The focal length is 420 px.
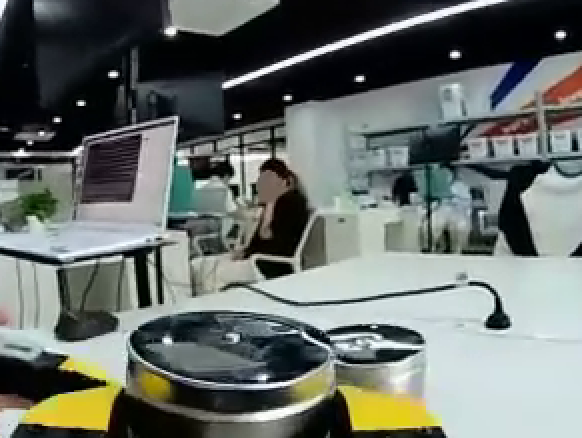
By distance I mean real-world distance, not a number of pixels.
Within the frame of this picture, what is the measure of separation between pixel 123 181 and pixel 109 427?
33.95 inches

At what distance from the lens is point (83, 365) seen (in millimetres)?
221

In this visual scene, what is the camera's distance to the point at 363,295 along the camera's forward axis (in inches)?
29.76

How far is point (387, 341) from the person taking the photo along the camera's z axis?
18.0cm

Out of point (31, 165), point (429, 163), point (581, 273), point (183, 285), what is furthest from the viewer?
point (31, 165)

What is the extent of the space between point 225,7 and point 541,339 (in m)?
3.300

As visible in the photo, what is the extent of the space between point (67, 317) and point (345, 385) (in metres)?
0.500

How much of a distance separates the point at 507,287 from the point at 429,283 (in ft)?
0.534

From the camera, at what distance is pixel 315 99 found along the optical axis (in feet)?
19.203

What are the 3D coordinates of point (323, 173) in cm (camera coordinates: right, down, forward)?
(42.3, -59.8, 550.3)

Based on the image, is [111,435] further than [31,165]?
No

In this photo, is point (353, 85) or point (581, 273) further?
point (353, 85)

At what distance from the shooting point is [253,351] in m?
0.097

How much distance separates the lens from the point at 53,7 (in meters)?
0.864

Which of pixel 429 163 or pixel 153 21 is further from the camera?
pixel 429 163

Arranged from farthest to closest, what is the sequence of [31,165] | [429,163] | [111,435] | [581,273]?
[31,165], [429,163], [581,273], [111,435]

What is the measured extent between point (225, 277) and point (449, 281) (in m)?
1.727

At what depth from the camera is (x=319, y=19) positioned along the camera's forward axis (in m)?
4.084

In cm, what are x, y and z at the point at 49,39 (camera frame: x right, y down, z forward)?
(-62.1, -47.5, 90.0)

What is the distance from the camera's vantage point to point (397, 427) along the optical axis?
0.279 feet

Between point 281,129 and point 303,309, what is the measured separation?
5.137 m

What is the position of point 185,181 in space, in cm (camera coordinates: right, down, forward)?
(-49.9, -18.0, 194.6)

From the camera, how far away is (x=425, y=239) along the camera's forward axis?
4083 millimetres
